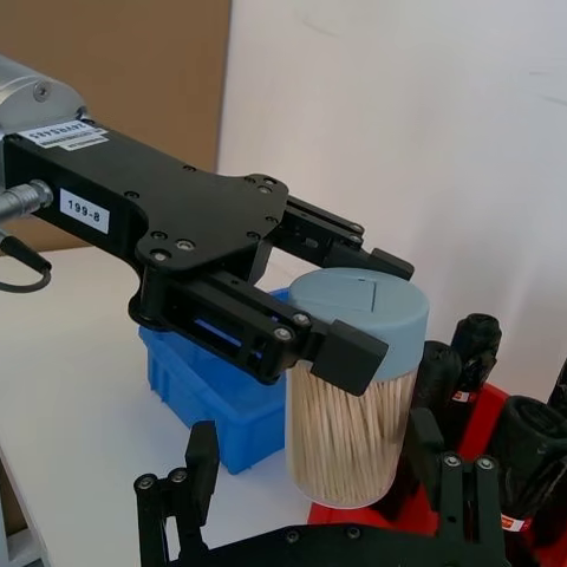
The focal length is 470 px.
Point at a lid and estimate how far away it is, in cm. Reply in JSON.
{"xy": [380, 304], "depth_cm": 15.6}
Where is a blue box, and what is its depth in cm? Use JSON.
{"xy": [200, 386], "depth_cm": 40.7}
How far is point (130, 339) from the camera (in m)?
0.557
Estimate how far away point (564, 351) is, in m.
0.517
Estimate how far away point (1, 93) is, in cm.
15.1
